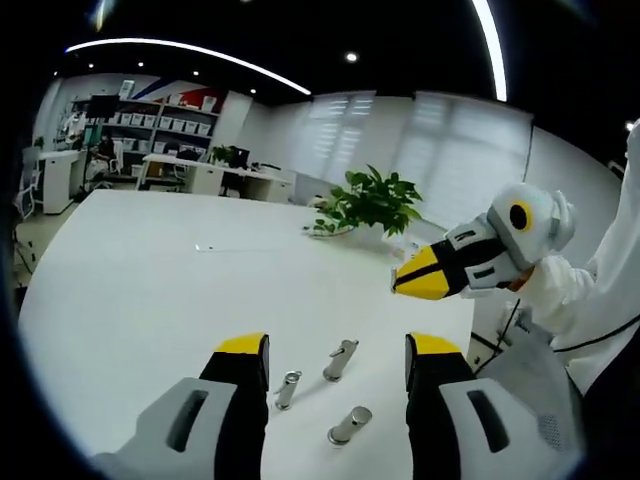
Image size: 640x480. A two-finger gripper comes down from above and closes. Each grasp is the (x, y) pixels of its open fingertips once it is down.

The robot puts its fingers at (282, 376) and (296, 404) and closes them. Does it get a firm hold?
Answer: Yes

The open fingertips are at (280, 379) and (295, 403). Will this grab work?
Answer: Yes

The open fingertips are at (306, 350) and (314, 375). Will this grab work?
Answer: No

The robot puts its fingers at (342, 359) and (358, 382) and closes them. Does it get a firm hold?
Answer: No

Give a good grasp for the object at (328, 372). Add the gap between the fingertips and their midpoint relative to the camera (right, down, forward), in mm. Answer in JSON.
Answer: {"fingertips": [[333, 349], [345, 371]], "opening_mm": 39, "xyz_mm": [8, 147, 240]}

